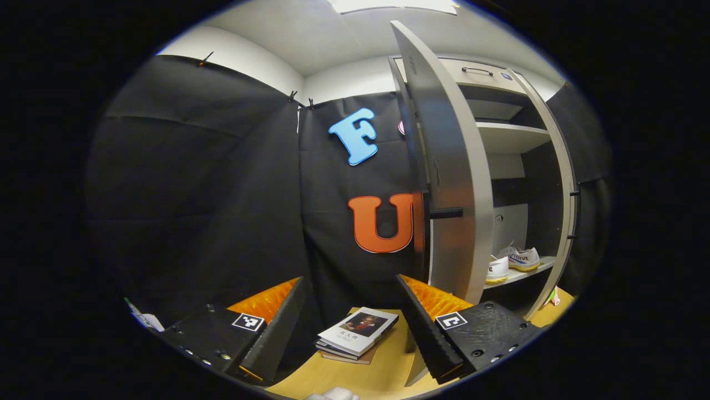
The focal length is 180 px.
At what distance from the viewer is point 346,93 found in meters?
1.296

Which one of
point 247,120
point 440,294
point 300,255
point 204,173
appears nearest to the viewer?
point 440,294

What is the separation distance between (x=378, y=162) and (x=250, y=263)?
0.798m

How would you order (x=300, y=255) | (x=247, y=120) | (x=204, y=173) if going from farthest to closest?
(x=300, y=255)
(x=247, y=120)
(x=204, y=173)

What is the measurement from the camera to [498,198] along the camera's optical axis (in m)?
0.505

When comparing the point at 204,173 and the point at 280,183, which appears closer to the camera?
the point at 204,173

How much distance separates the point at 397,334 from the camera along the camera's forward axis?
0.481 meters

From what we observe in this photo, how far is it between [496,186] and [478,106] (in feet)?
1.107

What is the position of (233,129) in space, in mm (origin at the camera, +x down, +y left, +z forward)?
(-353, 513, 564)

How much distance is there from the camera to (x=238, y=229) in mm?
585

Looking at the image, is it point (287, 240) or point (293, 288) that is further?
point (287, 240)

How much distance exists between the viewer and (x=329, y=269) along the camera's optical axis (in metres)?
0.873

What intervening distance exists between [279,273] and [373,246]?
0.470m

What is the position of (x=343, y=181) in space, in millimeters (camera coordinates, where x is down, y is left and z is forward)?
(-123, 53, 904)

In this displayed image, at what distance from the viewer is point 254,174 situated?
672 mm

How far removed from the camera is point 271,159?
29.61 inches

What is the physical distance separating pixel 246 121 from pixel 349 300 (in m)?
1.155

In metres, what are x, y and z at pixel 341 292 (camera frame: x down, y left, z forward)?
(0.561, 0.069, 0.859)

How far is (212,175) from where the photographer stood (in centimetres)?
51.1

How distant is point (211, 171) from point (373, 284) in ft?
3.081

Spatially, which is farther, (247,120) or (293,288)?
(247,120)

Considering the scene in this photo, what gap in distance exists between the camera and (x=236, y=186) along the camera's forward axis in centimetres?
59.9

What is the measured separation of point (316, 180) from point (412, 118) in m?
0.668
